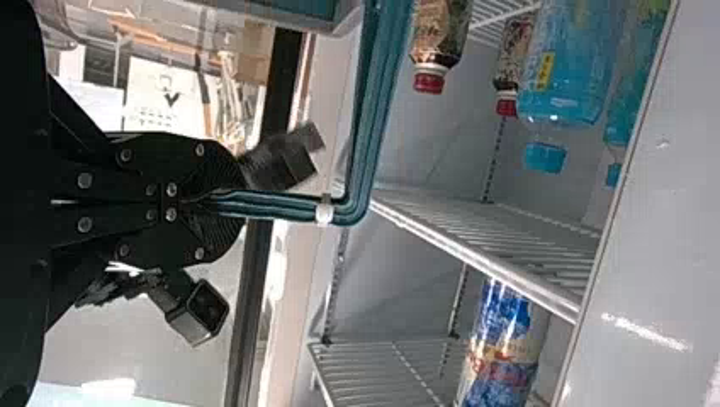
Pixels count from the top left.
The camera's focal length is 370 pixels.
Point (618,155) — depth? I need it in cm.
37.8

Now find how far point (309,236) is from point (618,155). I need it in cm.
42.9

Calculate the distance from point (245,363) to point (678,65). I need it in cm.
65.4

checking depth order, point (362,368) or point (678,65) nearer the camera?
point (678,65)

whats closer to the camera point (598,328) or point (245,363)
point (598,328)

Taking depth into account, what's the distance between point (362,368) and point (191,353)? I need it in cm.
30.5

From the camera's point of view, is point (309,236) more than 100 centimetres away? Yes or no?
No

